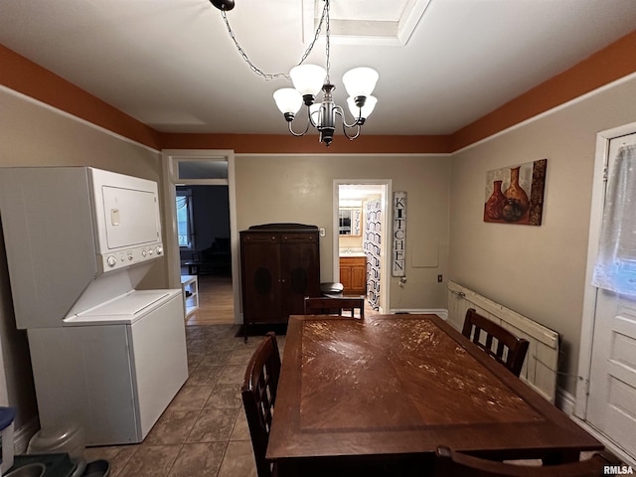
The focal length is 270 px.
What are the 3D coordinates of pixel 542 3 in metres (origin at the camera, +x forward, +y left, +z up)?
(1.35, -1.13, 1.18)

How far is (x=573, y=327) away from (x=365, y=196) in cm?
381

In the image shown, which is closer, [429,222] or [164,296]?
[164,296]

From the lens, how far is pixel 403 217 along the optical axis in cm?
373

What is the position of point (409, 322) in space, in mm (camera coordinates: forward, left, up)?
(1903, -652, -595)

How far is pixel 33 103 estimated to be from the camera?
185 cm

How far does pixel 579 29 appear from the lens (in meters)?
1.53

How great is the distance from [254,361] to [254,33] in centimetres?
178

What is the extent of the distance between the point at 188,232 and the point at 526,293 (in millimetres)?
7746

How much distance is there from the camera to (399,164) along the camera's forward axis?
368 centimetres

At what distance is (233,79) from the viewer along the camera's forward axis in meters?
2.10

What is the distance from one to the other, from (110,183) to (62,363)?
1.20 meters

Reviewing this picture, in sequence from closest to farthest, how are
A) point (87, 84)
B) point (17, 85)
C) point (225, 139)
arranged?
point (17, 85) → point (87, 84) → point (225, 139)

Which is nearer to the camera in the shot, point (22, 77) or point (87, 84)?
point (22, 77)

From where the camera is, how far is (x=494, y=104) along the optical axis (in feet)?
8.59

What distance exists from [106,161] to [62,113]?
1.74 feet

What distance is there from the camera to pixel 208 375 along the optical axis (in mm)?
2584

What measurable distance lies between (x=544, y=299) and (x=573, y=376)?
553 millimetres

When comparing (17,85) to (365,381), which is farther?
(17,85)

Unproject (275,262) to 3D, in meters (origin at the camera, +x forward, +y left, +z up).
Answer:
(3.25, 0.51, -0.30)

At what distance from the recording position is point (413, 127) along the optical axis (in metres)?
3.31

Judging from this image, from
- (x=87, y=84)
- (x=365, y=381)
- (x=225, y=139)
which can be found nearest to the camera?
(x=365, y=381)

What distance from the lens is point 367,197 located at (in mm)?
5348
